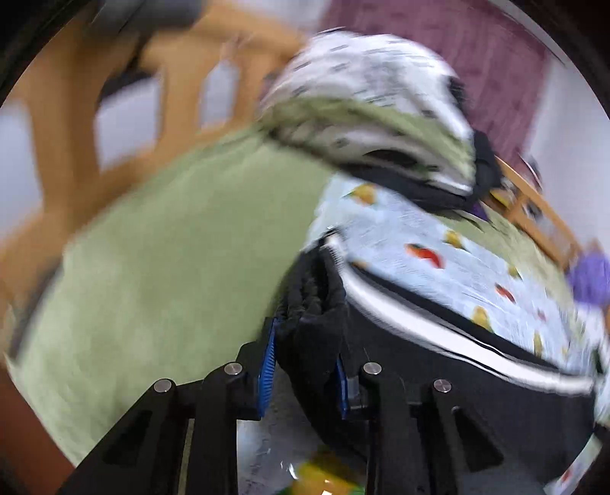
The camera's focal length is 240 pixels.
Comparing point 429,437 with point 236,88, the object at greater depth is point 236,88.
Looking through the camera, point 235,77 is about 17 inches away.
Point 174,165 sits 14 inches from the camera.
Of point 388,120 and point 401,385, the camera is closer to point 401,385.
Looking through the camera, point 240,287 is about 9 inches away.
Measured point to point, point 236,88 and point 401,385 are 26 inches apart.
